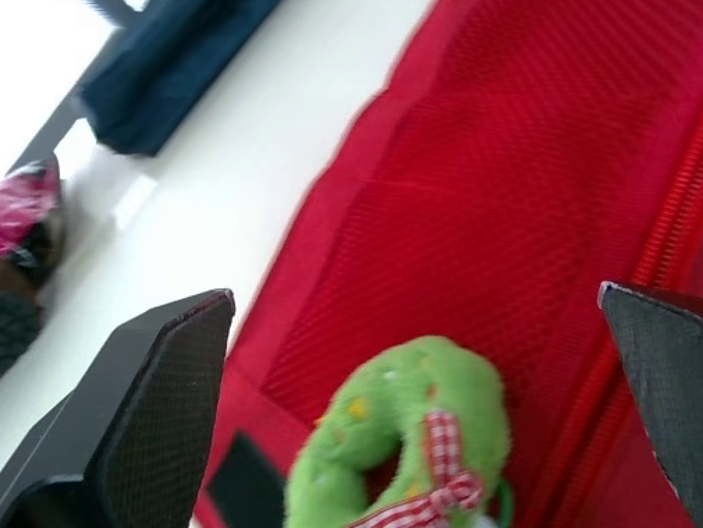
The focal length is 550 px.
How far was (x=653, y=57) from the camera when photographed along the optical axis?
0.497 ft

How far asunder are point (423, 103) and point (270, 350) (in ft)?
0.37

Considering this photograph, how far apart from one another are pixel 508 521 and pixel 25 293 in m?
0.36

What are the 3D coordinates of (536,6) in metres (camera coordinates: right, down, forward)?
(0.068, -0.094, 0.195)

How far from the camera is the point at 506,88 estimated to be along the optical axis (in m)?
0.19

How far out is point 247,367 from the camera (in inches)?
8.23

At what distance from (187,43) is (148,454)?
15.72 inches

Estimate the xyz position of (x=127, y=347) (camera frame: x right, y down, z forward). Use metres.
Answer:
(-0.029, 0.011, 0.072)

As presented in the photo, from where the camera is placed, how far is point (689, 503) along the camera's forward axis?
7.5 centimetres

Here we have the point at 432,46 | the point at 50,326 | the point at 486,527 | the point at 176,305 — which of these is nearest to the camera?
the point at 176,305

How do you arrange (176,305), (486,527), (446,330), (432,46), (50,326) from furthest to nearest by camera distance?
(50,326) → (432,46) → (446,330) → (486,527) → (176,305)

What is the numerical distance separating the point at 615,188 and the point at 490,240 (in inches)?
1.48

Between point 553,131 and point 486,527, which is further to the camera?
point 553,131

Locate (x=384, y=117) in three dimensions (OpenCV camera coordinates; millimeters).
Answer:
(14, -61, 227)

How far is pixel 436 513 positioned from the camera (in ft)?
0.37

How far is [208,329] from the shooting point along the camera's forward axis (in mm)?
89

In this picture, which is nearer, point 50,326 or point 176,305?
point 176,305

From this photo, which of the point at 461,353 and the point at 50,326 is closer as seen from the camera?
the point at 461,353

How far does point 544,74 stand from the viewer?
0.590 ft

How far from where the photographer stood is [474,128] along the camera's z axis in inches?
7.53

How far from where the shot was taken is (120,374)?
67 mm

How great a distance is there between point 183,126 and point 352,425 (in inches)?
11.45

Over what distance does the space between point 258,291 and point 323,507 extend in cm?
11.1
